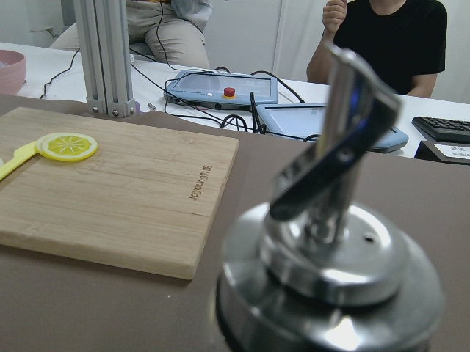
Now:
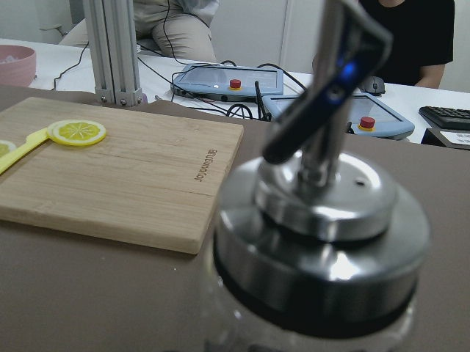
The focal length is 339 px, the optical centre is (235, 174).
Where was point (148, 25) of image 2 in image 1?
[141, 29]
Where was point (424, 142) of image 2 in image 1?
[418, 156]
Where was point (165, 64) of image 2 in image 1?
[158, 70]
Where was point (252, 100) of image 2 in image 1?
[246, 109]
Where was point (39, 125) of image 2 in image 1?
[27, 137]
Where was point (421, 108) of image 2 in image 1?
[414, 119]
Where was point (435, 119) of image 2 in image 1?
[429, 130]
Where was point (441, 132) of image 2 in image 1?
[435, 145]
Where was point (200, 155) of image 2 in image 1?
[195, 171]
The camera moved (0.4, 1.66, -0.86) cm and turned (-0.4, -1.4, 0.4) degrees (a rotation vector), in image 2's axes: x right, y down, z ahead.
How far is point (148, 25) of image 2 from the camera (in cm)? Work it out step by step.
In image 1: (141, 29)
Lens distortion: small
Without the rotation = (141, 29) rotated by (0.4, 1.4, -0.4) degrees = (149, 28)
Parallax in y = 28 - 25 = 3 px, too small to triangulate
Depth by eye ≈ 147.2 cm
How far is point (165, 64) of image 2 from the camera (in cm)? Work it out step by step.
In image 1: (158, 70)
Lens distortion: small
Without the rotation = (158, 70) rotated by (0.4, 1.4, -0.4) degrees = (166, 68)
Parallax in y = 68 - 64 = 4 px, too small to triangulate
Depth by eye ≈ 114.9 cm
